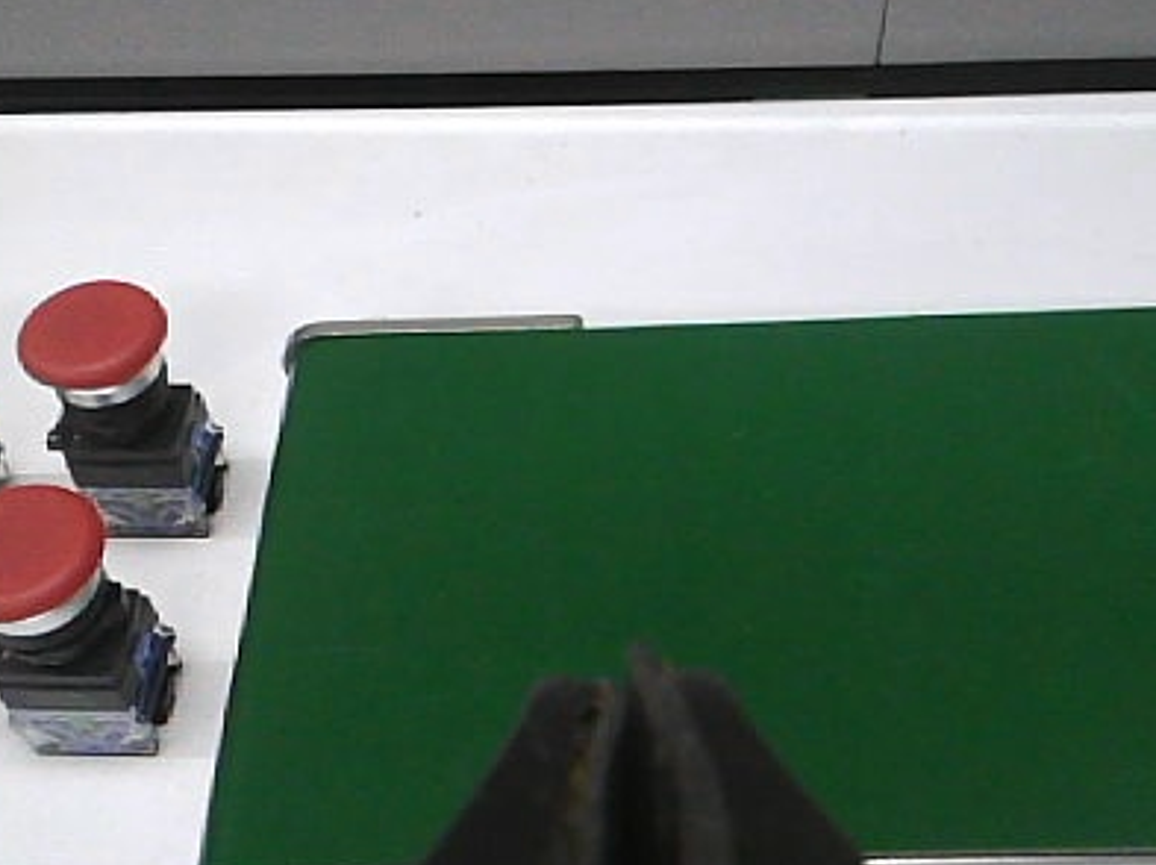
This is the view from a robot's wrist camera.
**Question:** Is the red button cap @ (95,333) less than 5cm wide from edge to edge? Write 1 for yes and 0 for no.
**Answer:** 1

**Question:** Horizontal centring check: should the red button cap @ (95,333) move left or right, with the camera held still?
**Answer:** right

